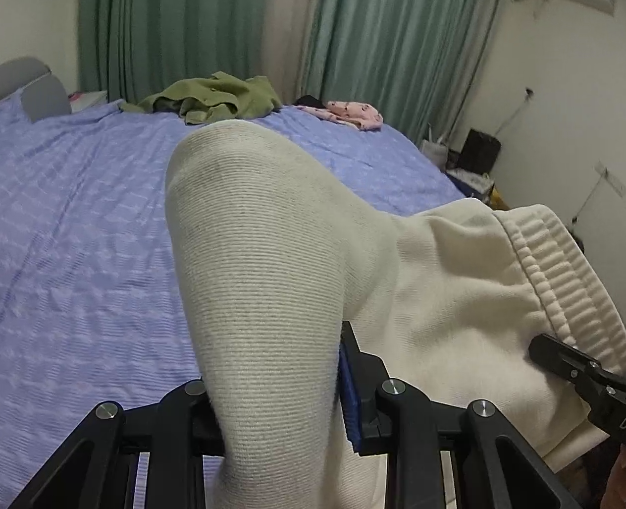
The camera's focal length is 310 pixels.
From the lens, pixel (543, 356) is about 15 cm away.
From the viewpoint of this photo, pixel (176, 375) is 44 cm away.
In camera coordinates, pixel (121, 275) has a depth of 53 cm.
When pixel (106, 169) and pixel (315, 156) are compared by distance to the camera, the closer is pixel (106, 169).
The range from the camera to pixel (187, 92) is 114 cm.
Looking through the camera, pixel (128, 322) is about 47 cm away.
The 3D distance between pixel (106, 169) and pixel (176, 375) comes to 71 cm.
